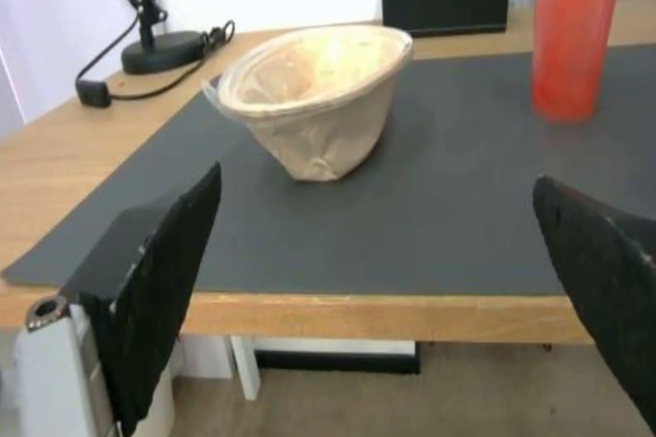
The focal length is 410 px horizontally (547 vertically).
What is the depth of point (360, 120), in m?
0.31
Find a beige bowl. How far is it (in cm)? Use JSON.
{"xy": [341, 106], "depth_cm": 27.8}
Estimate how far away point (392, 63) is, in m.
0.30
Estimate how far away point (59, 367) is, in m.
0.07
